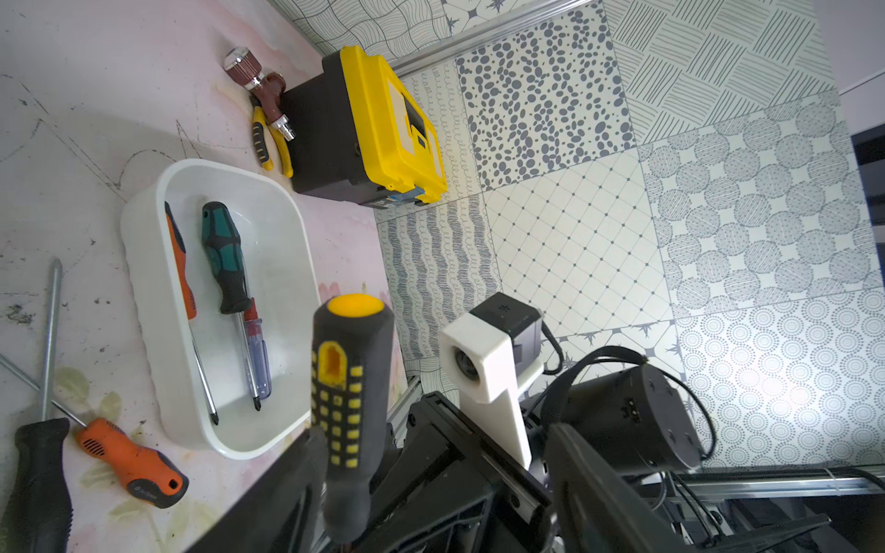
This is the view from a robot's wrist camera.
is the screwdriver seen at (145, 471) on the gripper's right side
No.
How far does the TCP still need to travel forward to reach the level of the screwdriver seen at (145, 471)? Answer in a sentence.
The forward offset of the screwdriver seen at (145, 471) from the gripper's fingertips along the tool axis is 7.7 cm.
